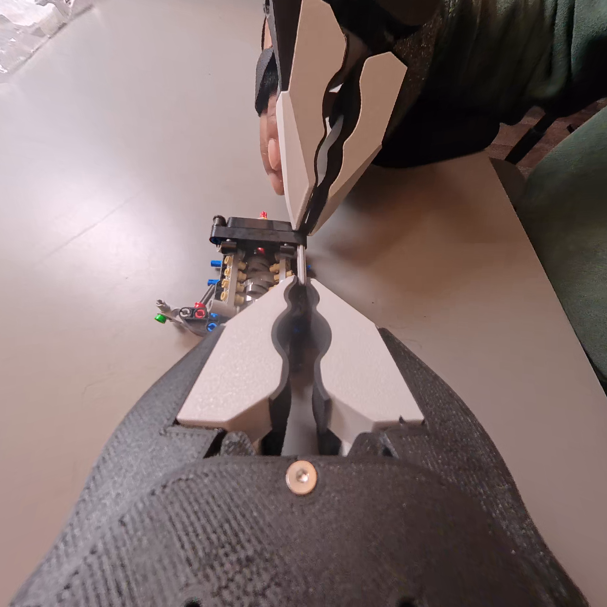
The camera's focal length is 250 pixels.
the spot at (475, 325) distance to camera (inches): 7.6
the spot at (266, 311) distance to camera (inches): 4.1
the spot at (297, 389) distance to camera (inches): 6.2
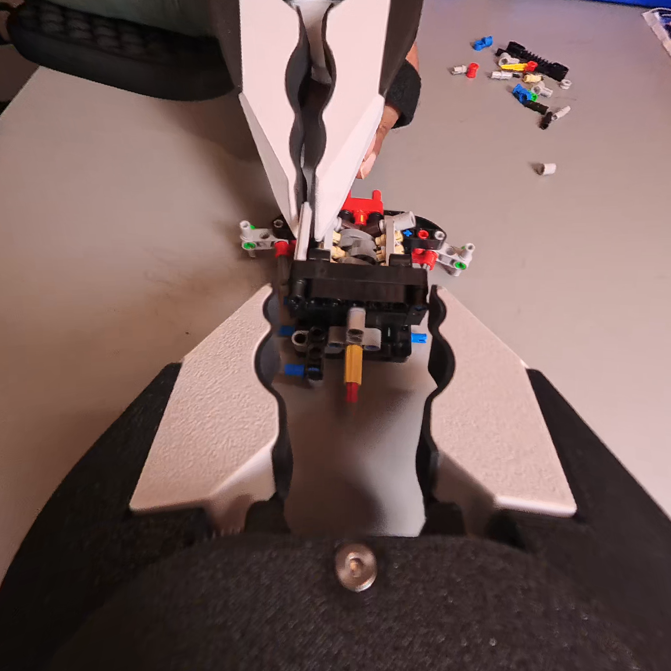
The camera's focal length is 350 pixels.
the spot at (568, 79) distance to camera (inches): 10.3
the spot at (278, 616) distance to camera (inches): 1.9
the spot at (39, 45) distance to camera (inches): 10.0
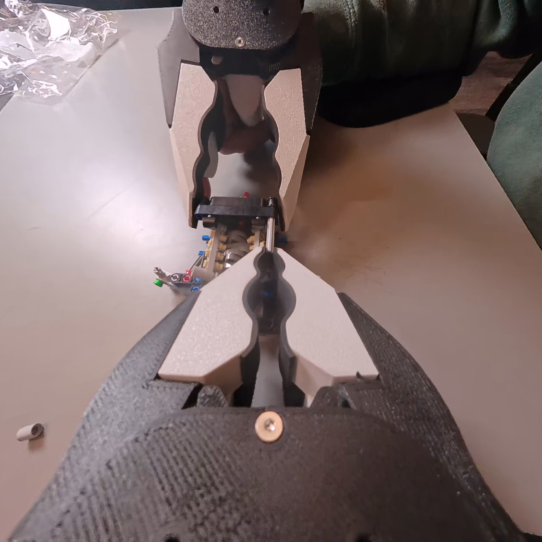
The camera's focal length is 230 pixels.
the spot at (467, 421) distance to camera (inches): 5.3
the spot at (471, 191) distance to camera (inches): 8.4
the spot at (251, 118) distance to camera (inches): 7.5
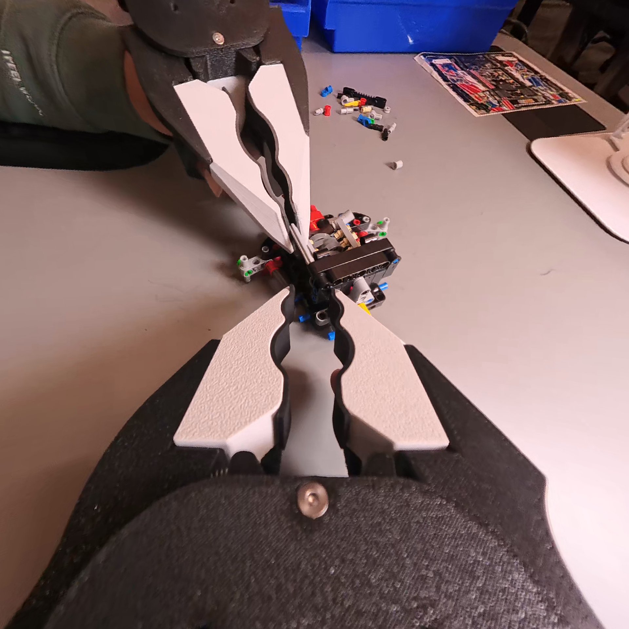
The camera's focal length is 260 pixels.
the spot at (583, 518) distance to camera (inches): 5.7
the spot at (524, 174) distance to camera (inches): 11.3
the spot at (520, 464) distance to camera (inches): 2.3
